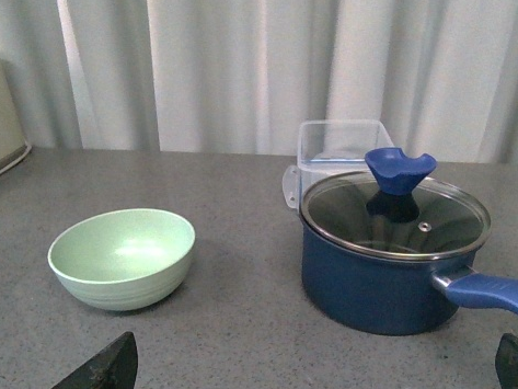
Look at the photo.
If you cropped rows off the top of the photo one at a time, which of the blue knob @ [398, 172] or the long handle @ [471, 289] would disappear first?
the blue knob
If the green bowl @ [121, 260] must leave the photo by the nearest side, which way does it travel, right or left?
left
